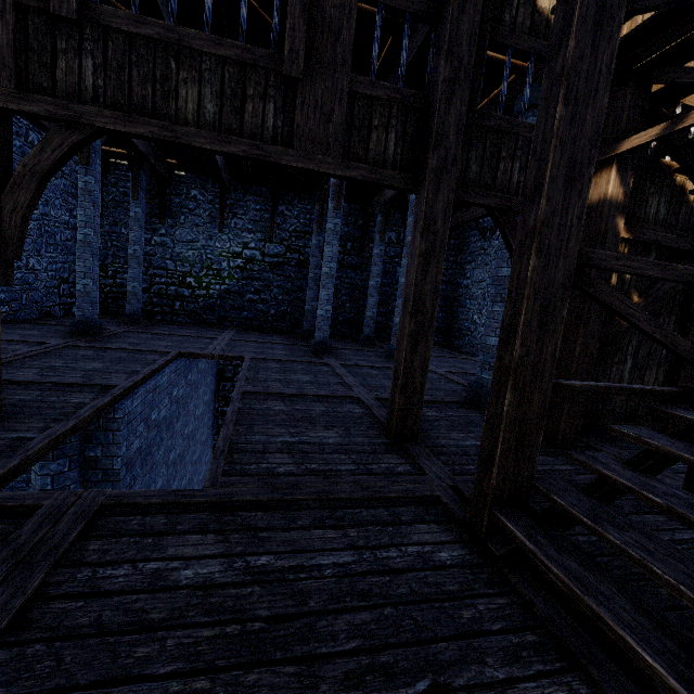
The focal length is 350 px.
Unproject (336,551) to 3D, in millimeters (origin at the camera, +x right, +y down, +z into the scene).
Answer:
(-68, 1355, 2301)

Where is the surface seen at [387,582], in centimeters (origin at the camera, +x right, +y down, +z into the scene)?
(24, 142, 209)

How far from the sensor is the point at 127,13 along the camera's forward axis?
3.23 metres

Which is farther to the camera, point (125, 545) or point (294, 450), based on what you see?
point (294, 450)

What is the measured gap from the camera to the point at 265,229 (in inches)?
587

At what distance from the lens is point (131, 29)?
326cm

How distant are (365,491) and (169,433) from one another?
612 centimetres

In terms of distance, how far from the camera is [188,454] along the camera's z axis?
9922 millimetres

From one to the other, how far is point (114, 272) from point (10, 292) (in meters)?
4.33

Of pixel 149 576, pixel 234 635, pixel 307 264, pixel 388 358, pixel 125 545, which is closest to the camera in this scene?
pixel 234 635

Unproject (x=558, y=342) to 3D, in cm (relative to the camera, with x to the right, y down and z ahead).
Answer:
(143, -3, 235)

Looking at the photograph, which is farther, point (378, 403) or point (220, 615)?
point (378, 403)

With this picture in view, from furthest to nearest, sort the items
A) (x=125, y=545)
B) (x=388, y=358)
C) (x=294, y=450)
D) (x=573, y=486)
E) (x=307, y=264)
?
1. (x=307, y=264)
2. (x=388, y=358)
3. (x=294, y=450)
4. (x=573, y=486)
5. (x=125, y=545)

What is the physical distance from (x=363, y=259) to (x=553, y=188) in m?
14.1

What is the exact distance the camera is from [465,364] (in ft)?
38.0

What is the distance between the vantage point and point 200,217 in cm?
1428

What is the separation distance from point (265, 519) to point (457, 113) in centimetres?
438

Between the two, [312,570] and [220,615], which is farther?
[312,570]

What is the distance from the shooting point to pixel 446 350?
14.9m

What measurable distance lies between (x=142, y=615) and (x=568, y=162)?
347 centimetres

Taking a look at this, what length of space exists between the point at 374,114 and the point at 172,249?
12841 mm

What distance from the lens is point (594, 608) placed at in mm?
1660

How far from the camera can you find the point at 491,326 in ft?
20.4
